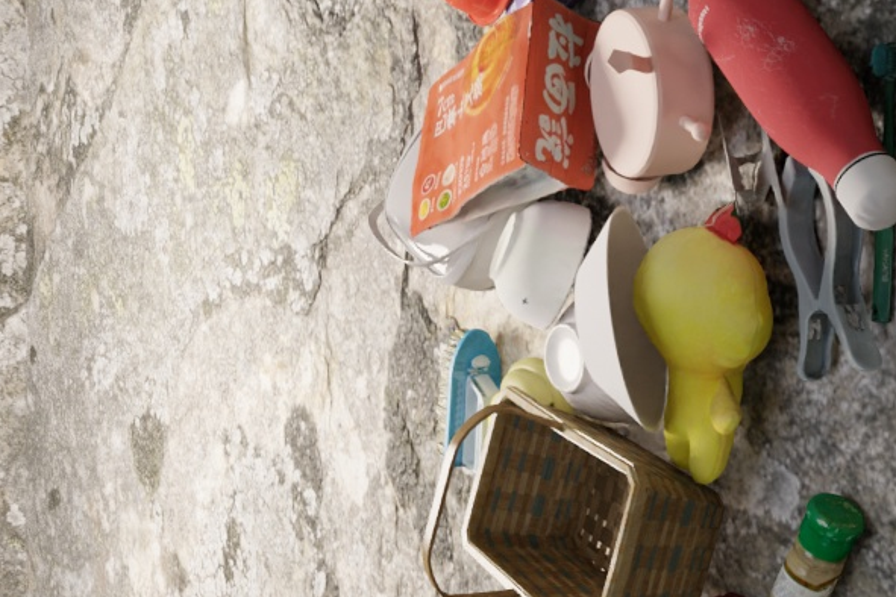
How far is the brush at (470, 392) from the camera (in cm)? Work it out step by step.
Edges: (486, 331), (457, 464)
True size across the line of sight ≈ 13.1 cm
Size in the image = √((486 - 457)² + (464 - 331)²) = 136 px
Focal length ≈ 1390 px
Depth = focal length · true size / size in the image = 1390 · 13.1 / 136 = 133.9 cm
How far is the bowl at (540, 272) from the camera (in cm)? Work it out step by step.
Edges: (566, 201), (522, 322)
True size across the line of sight ≈ 11.1 cm
Size in the image = √((566 - 522)² + (322 - 201)²) = 129 px
Depth = focal length · true size / size in the image = 1390 · 11.1 / 129 = 119.6 cm
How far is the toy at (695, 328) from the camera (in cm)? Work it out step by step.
Edges: (666, 233), (718, 479)
True size across the line of sight ≈ 18.8 cm
Size in the image = √((718 - 666)² + (479 - 233)²) = 251 px
Depth = focal length · true size / size in the image = 1390 · 18.8 / 251 = 104.1 cm
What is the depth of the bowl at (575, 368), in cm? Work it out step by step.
Edges: (568, 303), (630, 421)
True size across the line of sight ≈ 11.3 cm
Size in the image = √((630 - 568)² + (421 - 303)²) = 133 px
Depth = focal length · true size / size in the image = 1390 · 11.3 / 133 = 118.1 cm
